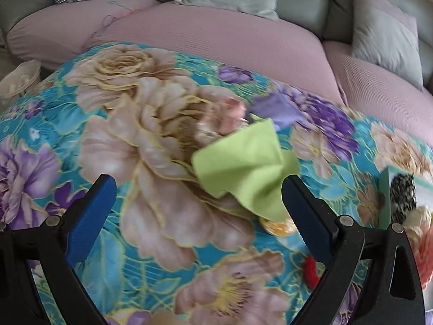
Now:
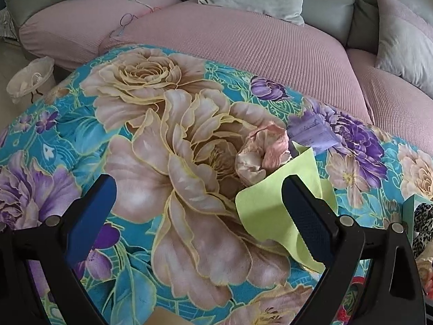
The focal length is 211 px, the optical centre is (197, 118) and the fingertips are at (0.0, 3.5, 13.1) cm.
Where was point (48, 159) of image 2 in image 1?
[34, 140]
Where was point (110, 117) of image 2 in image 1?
[88, 101]
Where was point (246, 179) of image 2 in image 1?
[203, 143]
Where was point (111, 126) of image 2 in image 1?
[89, 108]
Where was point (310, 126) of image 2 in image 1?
[272, 103]
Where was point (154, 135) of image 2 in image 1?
[126, 114]
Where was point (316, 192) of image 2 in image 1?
[277, 159]
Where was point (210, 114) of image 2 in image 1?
[177, 96]
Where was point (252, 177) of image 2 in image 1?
[209, 141]
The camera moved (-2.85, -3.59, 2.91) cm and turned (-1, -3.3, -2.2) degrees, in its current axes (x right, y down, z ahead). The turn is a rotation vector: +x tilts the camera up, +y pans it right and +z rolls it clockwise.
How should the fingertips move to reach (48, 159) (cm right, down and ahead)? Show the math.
Same point in image 1: (34, 140)
Lens distortion: too large to triangulate
Estimated depth: about 22.5 cm
Right of the camera: about -19.8 cm
Down from the camera: about 5.5 cm
Offset = (right, down, depth) - fingertips = (-19.8, 5.5, 22.5) - (0.0, 3.5, 13.1) = (-19.8, 2.0, 9.4) cm
Between the fingers? no
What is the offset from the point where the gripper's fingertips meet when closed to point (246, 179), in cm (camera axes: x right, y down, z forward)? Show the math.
Same point in image 1: (203, 143)
Lens distortion: too large to triangulate
Estimated depth: about 19.3 cm
Right of the camera: about 4.7 cm
Down from the camera: about 5.9 cm
Offset = (right, down, depth) - fingertips = (4.7, 5.9, 19.3) - (0.0, 3.5, 13.1) = (4.7, 2.4, 6.2) cm
Between the fingers? no
